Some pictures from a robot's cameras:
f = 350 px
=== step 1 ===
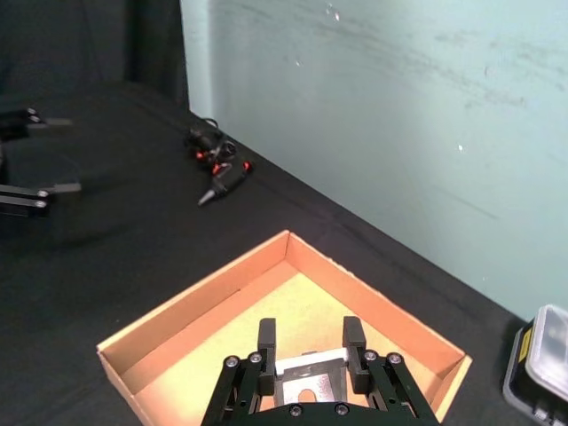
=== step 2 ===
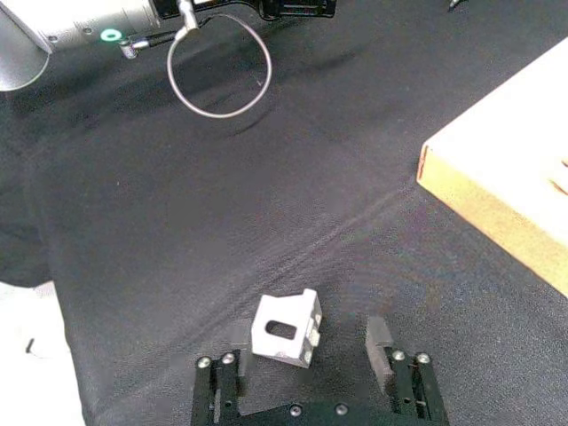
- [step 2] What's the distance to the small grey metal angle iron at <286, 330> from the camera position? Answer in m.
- approximately 0.215 meters
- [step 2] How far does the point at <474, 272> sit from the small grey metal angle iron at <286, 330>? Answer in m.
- approximately 0.121 meters
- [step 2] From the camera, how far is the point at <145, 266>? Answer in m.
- approximately 0.256 meters
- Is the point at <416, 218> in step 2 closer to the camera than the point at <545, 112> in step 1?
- yes
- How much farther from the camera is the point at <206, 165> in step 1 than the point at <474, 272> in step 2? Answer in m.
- 0.300 meters
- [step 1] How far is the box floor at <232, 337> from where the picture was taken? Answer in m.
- approximately 0.303 meters
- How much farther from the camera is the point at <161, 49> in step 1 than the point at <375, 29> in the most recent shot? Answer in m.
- 0.493 meters
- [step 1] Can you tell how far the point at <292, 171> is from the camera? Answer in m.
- approximately 0.953 meters
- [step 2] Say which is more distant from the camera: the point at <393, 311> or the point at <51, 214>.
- the point at <51, 214>
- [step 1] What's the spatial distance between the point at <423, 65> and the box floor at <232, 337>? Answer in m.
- approximately 0.553 meters
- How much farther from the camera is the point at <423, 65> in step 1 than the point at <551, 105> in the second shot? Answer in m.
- 0.335 meters
